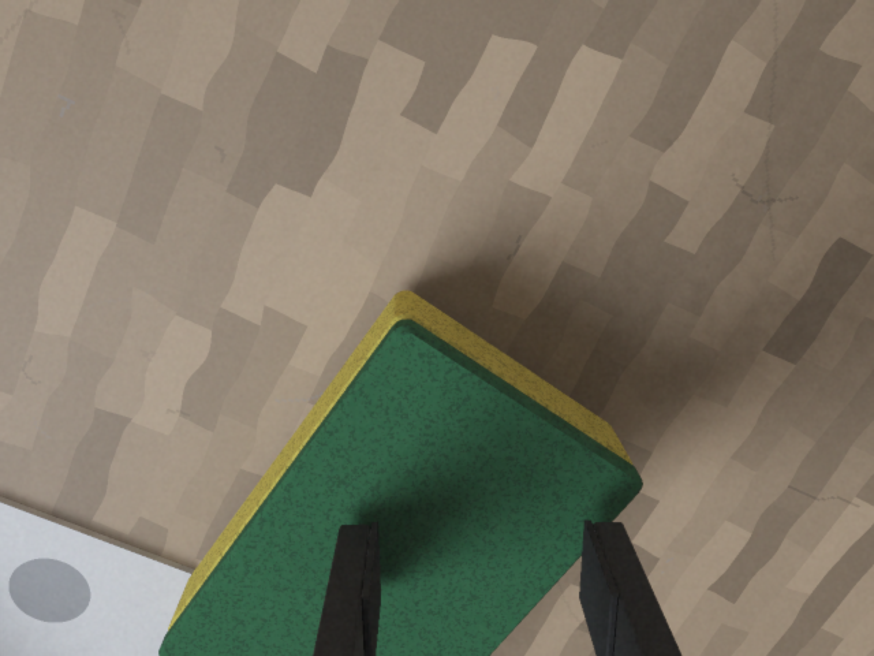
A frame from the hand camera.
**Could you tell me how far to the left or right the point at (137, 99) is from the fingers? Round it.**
3 inches left, approximately.

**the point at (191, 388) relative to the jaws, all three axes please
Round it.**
3 inches left, 1 inch up and 1 inch forward in the gripper frame.

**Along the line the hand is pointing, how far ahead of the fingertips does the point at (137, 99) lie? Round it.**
Around 1 inch to go.

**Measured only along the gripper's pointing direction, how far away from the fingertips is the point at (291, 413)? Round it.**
About 1 inch, forward only.

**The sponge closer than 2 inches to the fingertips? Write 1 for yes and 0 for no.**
1

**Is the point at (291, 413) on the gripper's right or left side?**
That's left.

